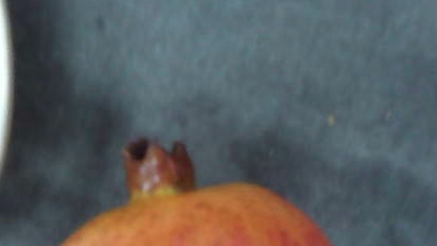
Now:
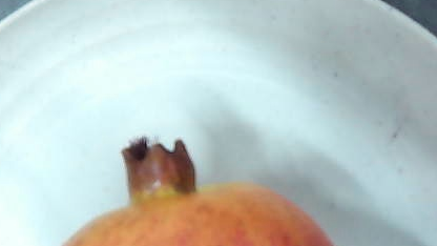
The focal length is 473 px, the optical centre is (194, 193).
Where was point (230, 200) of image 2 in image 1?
moved
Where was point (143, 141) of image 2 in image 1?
moved
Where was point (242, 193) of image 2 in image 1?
moved
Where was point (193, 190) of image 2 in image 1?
moved
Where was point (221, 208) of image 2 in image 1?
moved
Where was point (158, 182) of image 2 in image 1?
moved
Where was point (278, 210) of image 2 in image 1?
moved
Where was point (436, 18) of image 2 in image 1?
out of view
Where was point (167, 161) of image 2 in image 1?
moved
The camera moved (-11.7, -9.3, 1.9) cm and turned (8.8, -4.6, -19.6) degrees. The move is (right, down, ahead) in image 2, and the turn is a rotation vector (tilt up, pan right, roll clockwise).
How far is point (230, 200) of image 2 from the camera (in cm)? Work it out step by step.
In image 1: it moved, so can't triangulate
Depth by eye ≈ 10.1 cm
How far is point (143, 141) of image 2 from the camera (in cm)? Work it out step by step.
In image 1: it moved, so can't triangulate
Depth by eye ≈ 11.1 cm
